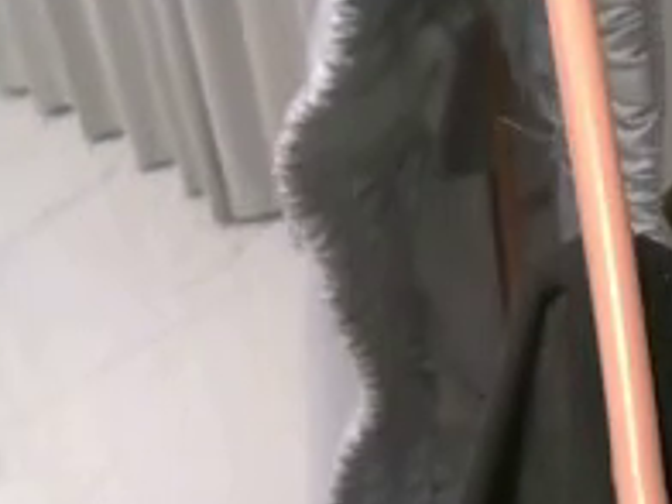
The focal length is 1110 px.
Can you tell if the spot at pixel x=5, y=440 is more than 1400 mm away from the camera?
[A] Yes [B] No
[A]
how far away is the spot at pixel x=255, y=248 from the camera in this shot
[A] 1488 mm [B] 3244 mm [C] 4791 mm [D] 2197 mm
[D]
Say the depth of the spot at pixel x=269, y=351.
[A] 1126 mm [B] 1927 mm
[B]
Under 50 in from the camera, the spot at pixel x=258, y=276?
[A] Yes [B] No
[B]
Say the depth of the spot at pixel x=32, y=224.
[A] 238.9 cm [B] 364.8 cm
[A]
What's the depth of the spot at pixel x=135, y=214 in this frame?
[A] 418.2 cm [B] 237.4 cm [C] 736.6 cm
[B]
